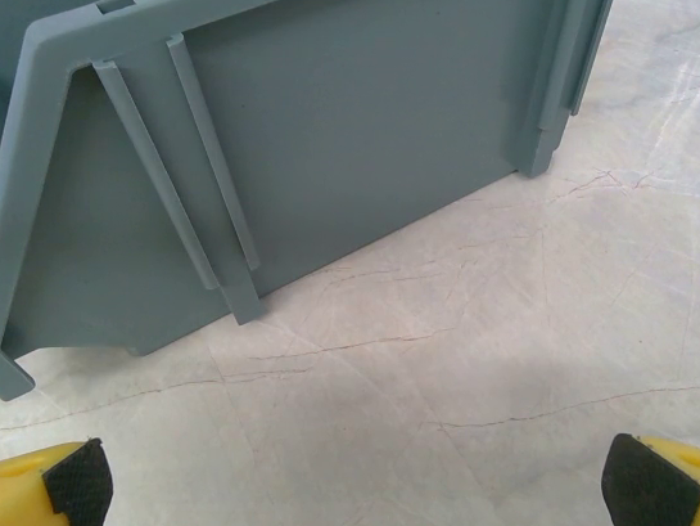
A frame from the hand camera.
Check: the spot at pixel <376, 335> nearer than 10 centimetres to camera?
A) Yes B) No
B
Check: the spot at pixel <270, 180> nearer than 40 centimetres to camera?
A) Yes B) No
A
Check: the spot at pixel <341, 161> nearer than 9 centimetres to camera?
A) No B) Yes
A
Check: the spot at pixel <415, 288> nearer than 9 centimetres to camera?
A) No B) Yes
A
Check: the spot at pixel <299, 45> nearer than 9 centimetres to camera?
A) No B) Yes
A
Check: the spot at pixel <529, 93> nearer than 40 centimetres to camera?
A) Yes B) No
A
